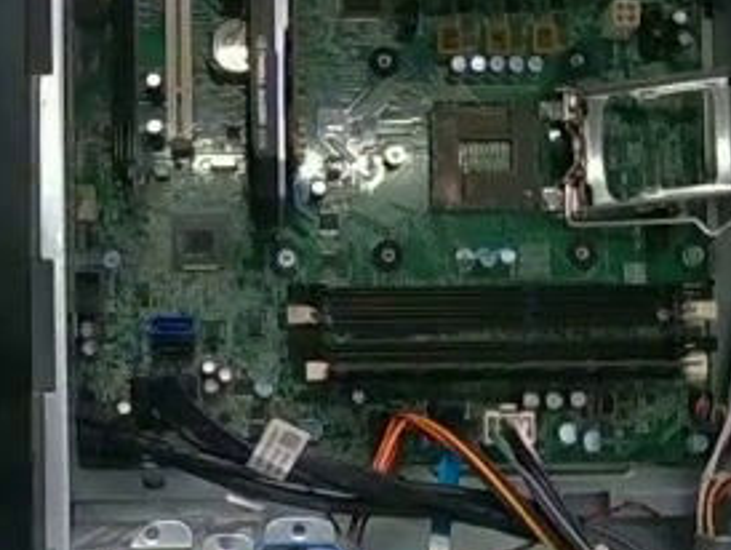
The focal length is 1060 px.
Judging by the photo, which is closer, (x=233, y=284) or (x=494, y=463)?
(x=494, y=463)

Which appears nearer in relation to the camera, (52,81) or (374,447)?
(52,81)

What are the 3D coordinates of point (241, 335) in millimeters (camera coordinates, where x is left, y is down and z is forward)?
(47, 23, 400)

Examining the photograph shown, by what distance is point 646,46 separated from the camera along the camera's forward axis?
1.431ft

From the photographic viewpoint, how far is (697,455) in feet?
1.362

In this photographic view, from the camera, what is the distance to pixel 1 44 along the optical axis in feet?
0.815

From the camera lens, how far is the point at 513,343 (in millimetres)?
402

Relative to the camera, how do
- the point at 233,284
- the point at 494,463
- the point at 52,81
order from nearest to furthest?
the point at 52,81, the point at 494,463, the point at 233,284

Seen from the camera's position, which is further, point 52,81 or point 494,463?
point 494,463

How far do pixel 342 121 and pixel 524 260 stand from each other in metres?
0.087

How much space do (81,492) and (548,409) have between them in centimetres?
18.0

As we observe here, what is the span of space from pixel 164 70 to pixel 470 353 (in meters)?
0.157

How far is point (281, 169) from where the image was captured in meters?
0.344

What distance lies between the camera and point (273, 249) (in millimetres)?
408

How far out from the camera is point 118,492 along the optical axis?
0.393m

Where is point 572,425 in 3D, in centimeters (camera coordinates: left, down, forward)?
(-7.7, 5.7, 40.2)

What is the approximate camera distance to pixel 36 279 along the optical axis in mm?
245

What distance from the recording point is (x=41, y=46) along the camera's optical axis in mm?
255

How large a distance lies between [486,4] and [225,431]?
20.2 cm

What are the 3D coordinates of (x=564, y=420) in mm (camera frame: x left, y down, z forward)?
(-75, 56, 406)

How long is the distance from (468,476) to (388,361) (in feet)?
0.172

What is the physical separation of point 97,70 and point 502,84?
155 millimetres

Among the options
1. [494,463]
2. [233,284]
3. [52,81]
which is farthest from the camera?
[233,284]
